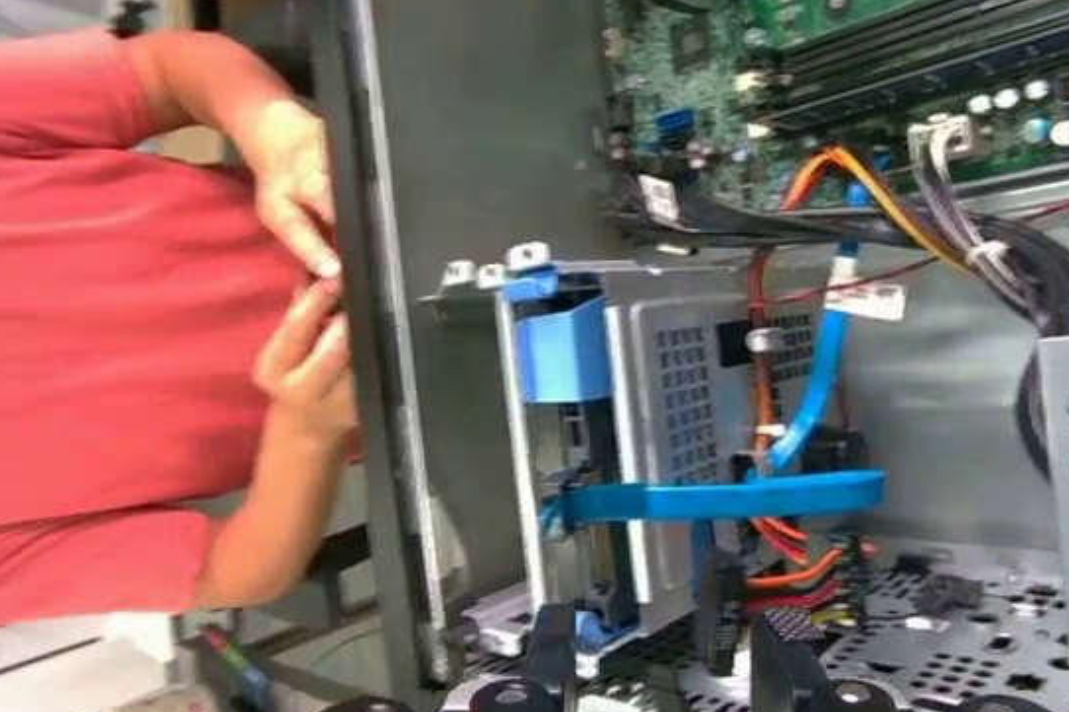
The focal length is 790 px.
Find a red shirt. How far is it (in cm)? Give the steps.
Position in the image: (141, 286)
Opposite edges: (145, 99), (145, 608)
Span in the image = 608 - 99 = 509 px
Physical span ~ 45.6 cm
Distance = focal length * physical span / span in the image = 790 * 45.6 / 509 = 70.8 cm
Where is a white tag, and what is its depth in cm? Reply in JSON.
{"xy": [657, 190], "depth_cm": 28.6}
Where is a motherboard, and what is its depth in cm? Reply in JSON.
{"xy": [1036, 2], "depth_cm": 25.8}
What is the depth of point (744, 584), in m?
0.167
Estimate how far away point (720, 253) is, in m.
0.354
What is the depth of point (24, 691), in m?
2.021
